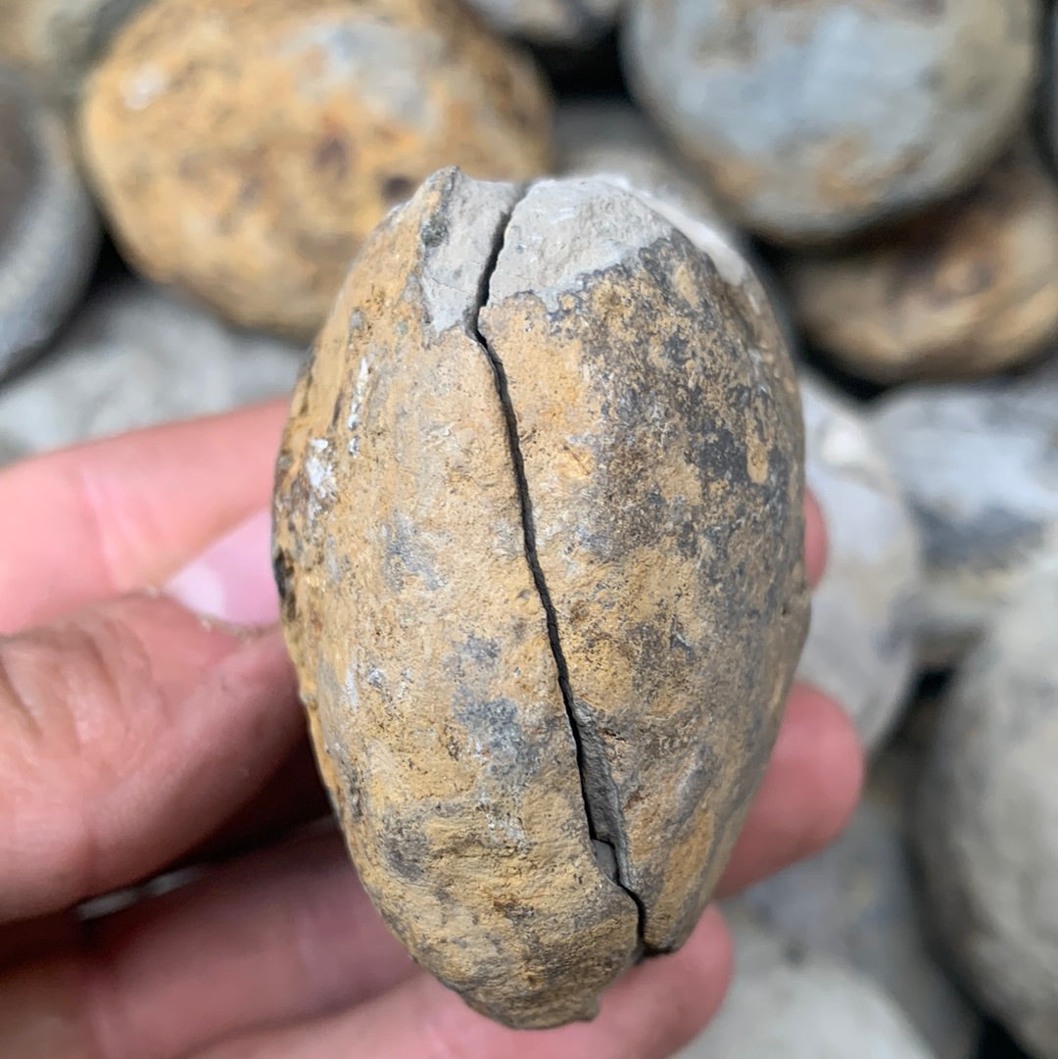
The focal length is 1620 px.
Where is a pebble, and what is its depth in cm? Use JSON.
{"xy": [861, 567], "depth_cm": 20.1}
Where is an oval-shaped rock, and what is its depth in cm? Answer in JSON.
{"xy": [543, 584], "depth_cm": 11.8}
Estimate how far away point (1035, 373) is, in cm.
25.8
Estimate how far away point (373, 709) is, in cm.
12.1
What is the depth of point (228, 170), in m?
0.220
